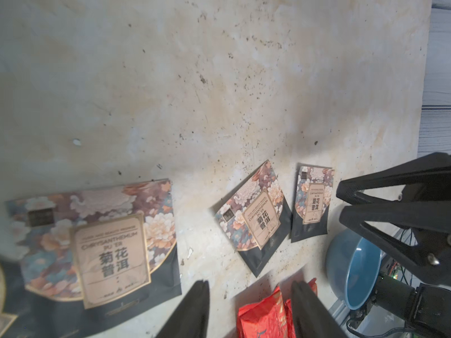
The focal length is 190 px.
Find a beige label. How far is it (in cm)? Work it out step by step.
Location: (97, 242)
Endpoints: (104, 221), (121, 297)
Size in the image = sqrt((121 - 104)^2 + (297 - 221)^2) = 78 px
True size: about 5.2 cm
Depth = focal length * true size / size in the image = 190 * 5.2 / 78 = 12.7 cm
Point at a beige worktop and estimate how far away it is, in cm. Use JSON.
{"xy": [173, 102], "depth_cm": 13.4}
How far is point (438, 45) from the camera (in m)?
0.444
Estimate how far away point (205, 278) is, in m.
0.168
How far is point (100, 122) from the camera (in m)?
0.112
